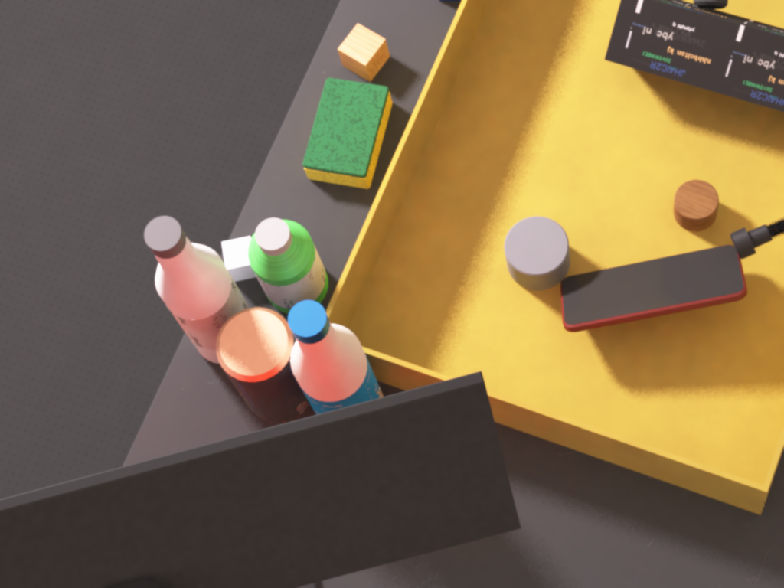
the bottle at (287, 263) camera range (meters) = 1.5
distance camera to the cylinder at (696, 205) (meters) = 1.5
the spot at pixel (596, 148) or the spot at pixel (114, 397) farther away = spot at pixel (114, 397)
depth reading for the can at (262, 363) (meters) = 1.4
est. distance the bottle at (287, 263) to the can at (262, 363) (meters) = 0.1
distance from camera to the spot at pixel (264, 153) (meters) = 2.6
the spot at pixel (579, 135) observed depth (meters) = 1.6
